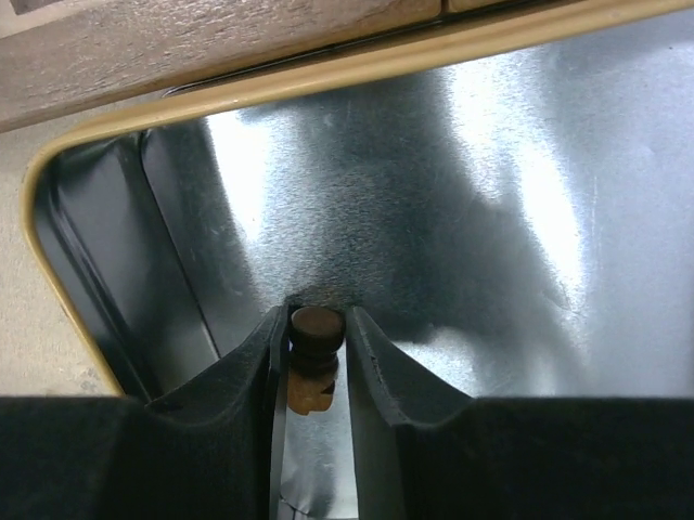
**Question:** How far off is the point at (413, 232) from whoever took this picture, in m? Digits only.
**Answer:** 0.137

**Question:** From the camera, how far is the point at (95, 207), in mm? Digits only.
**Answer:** 105

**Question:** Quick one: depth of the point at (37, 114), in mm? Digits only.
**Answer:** 108

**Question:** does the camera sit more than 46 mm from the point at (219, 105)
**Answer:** yes

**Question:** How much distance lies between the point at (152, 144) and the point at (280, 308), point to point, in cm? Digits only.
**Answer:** 5.9

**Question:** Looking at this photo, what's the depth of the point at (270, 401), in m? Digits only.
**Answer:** 0.090

